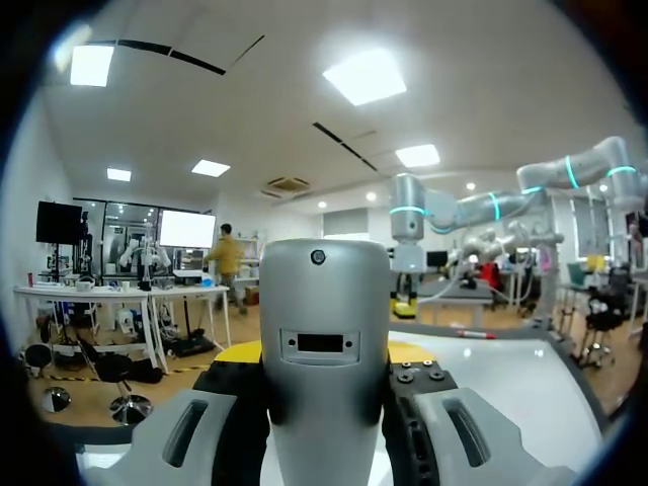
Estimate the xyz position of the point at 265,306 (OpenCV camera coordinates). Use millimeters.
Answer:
(-23, 20, 73)

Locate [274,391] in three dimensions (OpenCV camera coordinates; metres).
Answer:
(-0.021, 0.055, 0.069)

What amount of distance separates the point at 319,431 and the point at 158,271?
311.5 centimetres

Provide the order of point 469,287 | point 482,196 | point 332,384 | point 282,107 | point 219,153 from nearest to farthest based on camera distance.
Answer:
point 332,384 → point 482,196 → point 469,287 → point 282,107 → point 219,153

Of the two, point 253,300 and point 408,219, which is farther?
point 253,300

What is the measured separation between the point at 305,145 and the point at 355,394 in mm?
3221

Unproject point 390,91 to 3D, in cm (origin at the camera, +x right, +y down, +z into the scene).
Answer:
(58.1, -151.4, 156.7)

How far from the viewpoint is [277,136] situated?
2.55m

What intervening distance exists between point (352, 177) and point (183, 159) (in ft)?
10.49

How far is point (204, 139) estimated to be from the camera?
7.584 ft

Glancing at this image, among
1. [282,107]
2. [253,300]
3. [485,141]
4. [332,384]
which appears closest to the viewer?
[332,384]

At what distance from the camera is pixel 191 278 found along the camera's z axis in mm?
1776

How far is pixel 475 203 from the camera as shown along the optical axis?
554 mm

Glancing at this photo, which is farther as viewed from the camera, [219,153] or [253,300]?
[253,300]

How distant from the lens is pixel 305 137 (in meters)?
2.62

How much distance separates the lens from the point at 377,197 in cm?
498.4

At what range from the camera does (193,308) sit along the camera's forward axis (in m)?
3.39

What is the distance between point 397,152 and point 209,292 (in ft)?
9.95

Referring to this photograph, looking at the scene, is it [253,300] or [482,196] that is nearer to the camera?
[482,196]

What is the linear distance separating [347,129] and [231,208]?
346.7cm

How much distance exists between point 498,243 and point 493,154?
7.978ft

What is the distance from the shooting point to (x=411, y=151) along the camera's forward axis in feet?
9.26

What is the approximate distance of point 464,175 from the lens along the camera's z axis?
328.1 cm
